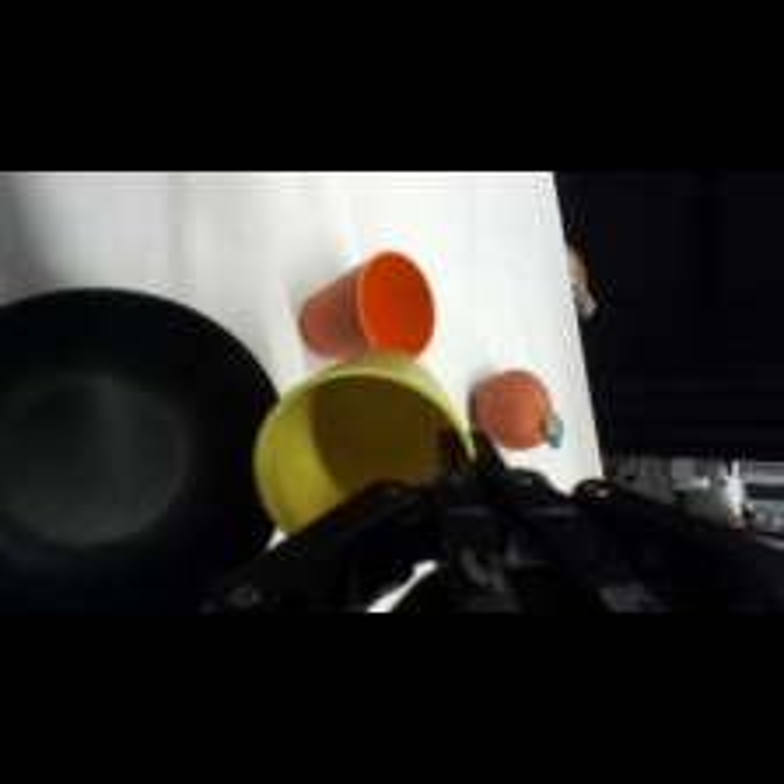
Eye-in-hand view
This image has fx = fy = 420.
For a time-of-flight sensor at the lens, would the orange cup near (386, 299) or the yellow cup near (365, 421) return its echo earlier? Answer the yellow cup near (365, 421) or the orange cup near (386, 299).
the yellow cup
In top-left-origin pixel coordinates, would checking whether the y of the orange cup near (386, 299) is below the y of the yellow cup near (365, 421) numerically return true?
yes
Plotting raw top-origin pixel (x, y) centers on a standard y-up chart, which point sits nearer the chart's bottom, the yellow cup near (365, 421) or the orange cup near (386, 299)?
the orange cup
